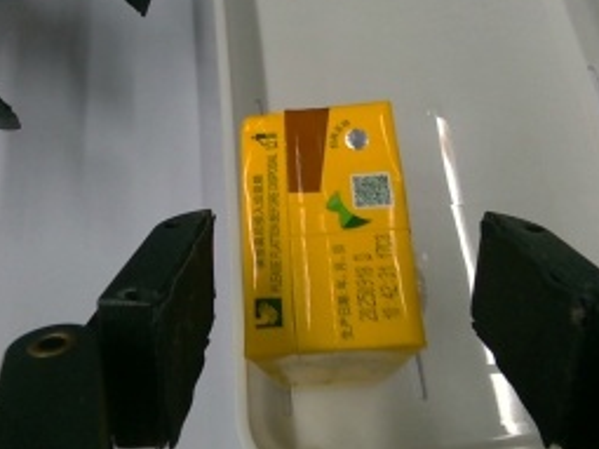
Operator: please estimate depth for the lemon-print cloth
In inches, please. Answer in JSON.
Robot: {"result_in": null}
Operator: Locate the carton and estimate the distance from the camera (inches). Answer in JSON.
Robot: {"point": [332, 243], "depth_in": 4.7}
